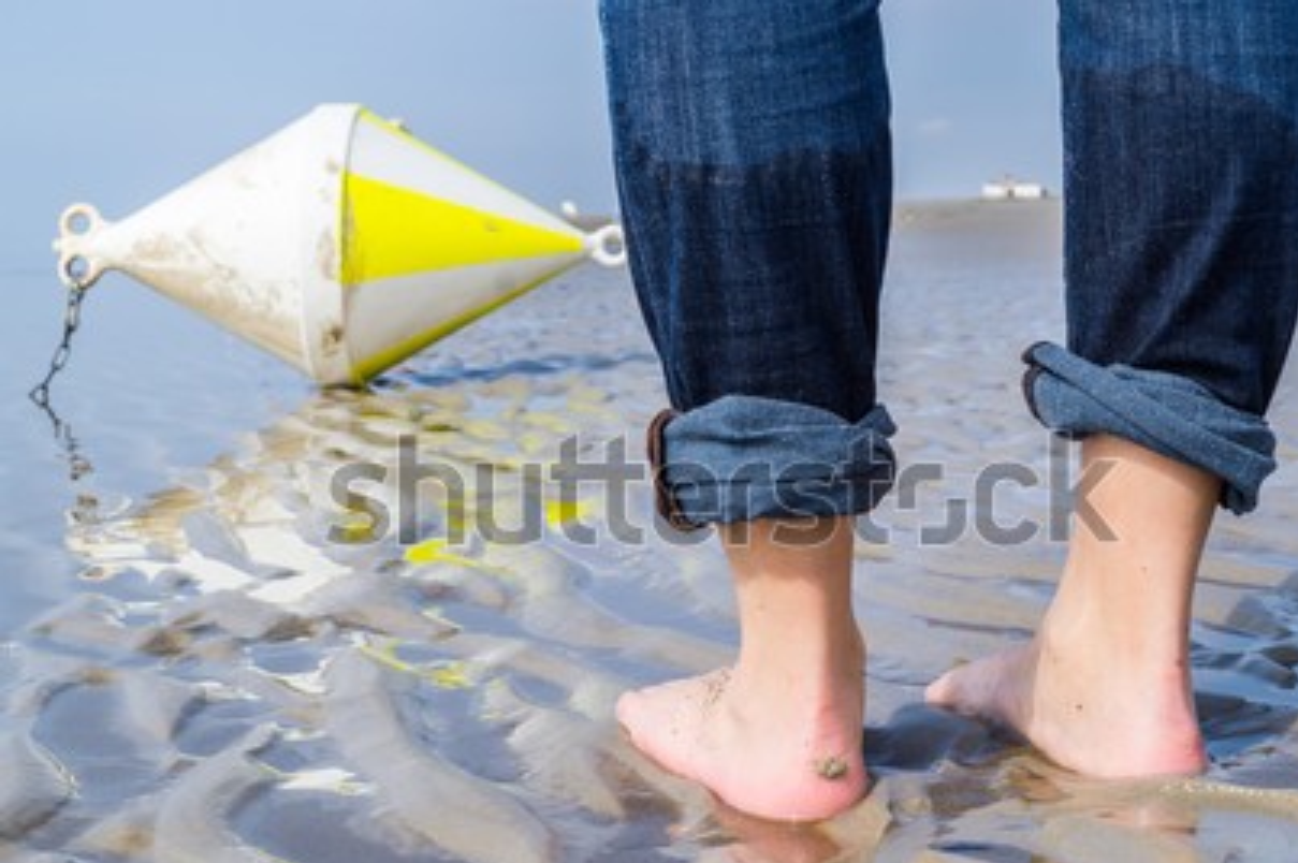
A ruler laid along the denim cuff seen at (x=1151, y=417) would read about 17 cm.
In this image, the depth of the denim cuff seen at (x=1151, y=417) is roughly 145 cm.
